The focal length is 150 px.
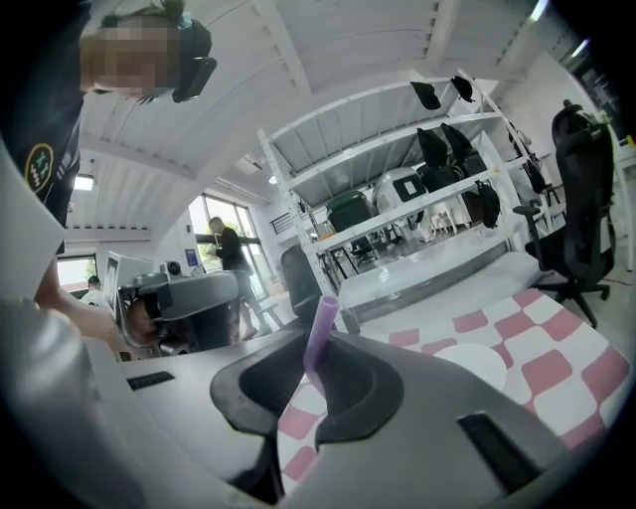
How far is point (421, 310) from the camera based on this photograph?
105.6 cm

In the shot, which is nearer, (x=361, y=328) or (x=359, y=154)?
(x=359, y=154)

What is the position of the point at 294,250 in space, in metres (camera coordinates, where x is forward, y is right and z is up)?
(1.496, -0.238, 0.048)

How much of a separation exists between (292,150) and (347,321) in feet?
4.87

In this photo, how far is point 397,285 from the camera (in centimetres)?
72.9

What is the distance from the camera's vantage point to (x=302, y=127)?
942mm

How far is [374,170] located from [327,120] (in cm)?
57.0

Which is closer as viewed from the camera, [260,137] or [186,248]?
[260,137]

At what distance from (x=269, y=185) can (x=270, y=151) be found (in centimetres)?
625.7

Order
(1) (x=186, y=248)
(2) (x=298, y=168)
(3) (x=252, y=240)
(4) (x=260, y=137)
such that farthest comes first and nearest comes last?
(3) (x=252, y=240), (1) (x=186, y=248), (2) (x=298, y=168), (4) (x=260, y=137)

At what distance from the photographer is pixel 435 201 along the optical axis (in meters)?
0.71

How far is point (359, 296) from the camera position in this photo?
78.4 cm

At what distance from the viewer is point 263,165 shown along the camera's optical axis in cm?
498.6

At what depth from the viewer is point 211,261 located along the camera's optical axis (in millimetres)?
4008

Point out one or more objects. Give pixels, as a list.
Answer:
- purple straw (322,322)

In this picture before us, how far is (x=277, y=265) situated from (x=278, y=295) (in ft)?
5.11

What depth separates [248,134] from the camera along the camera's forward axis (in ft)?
5.25

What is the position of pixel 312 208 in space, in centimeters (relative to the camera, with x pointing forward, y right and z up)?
(151.3, -6.0, 48.2)
